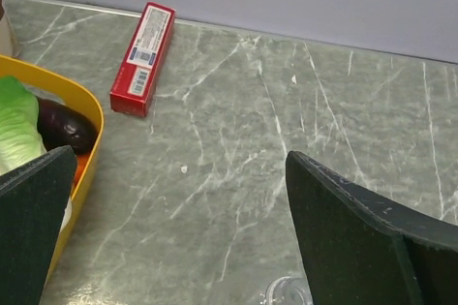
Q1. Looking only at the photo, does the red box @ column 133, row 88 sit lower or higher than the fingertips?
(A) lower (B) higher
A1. B

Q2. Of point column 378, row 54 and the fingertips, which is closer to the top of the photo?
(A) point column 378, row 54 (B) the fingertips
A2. A

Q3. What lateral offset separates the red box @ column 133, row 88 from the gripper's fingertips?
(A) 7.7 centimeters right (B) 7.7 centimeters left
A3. B

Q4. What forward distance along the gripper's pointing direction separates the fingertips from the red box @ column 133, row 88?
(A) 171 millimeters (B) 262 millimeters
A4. B

